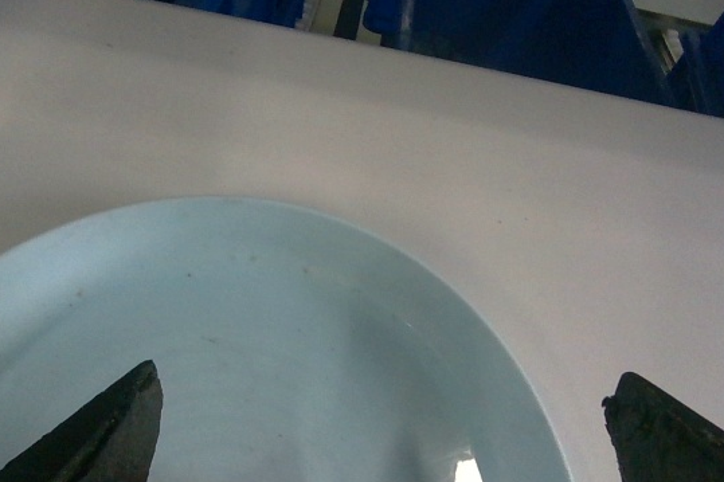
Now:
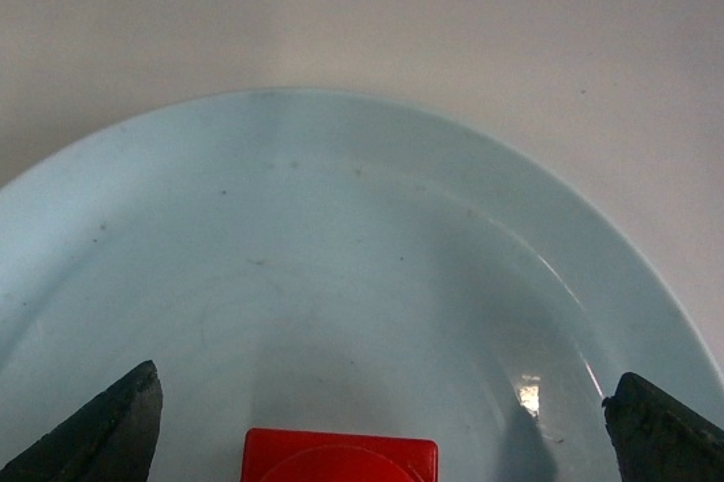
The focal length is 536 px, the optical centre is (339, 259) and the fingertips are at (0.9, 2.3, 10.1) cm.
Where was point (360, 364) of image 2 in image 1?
[286, 437]
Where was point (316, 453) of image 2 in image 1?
out of view
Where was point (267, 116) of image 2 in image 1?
[234, 217]
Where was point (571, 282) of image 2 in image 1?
[468, 385]
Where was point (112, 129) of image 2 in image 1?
[101, 215]
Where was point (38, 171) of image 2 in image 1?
[34, 243]
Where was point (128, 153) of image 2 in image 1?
[111, 235]
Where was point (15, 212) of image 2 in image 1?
[6, 275]
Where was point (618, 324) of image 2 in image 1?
[502, 425]
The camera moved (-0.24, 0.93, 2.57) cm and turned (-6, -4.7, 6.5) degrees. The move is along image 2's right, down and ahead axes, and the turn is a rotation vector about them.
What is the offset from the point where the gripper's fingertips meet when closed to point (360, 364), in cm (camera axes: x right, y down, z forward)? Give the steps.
In image 1: (286, 437)
Lens distortion: small, but there's too little parallax to triangulate reliably
Estimated depth ≈ 12.1 cm
Right of the camera = (x - centre x) × depth / focal length = (360 - 339) × 12.1 / 536 = 0.5 cm
Down from the camera = (y - centre y) × depth / focal length = (364 - 259) × 12.1 / 536 = 2.4 cm
From the fingertips = (right, down, depth) - fingertips = (0.5, 2.4, 12.1) - (0.9, 2.3, 10.1) = (-0.4, 0.1, 2.0) cm
Is that point where the fingertips would close? no
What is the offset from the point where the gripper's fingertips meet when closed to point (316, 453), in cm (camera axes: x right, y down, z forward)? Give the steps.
In image 1: out of view, so can't triangulate
Estimated depth ≈ 9.7 cm
Right of the camera = (x - centre x) × depth / focal length = (316 - 339) × 9.7 / 536 = -0.4 cm
Down from the camera = (y - centre y) × depth / focal length = (453 - 259) × 9.7 / 536 = 3.5 cm
From the fingertips = (right, down, depth) - fingertips = (-0.4, 3.5, 9.7) - (0.9, 2.3, 10.1) = (-1.3, 1.2, -0.4) cm
Is that point where the fingertips would close? yes
